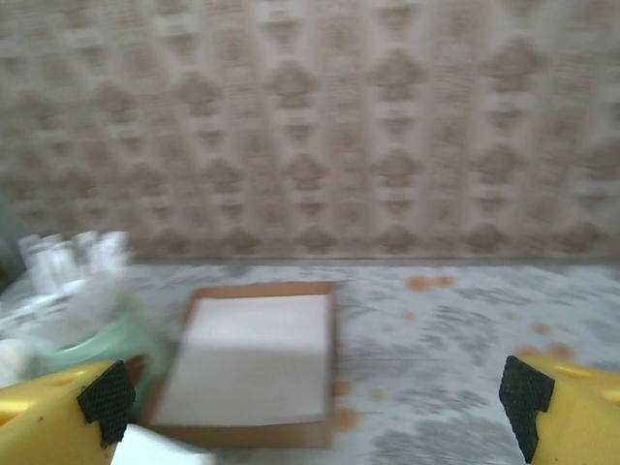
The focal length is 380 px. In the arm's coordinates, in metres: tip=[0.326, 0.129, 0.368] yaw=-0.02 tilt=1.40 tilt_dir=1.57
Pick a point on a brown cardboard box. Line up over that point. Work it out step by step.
Brown cardboard box: at (313, 435)
Spot straight below the gripper: below the image
Offset right in the image ≈ -0.049 m
Offset up in the image ≈ 0.150 m
Image right, in the arm's axes = (cos(yaw), sin(yaw)) = (cos(-0.02), sin(-0.02)) = (1.000, -0.020)
Image up, in the arm's axes = (-sin(yaw), cos(yaw)) = (0.020, 1.000)
Move = offset right × image right + offset up × image up = -0.049 × (1.000, -0.020) + 0.150 × (0.020, 1.000) = (-0.046, 0.151) m
Target = tip + move = (0.326, 0.129) + (-0.046, 0.151) = (0.280, 0.280) m
Length of the move = √((-0.046)² + 0.151²) = 0.158 m
Lined up before the move (within 0.02 m)? 0.158 ≥ 0.02, so no
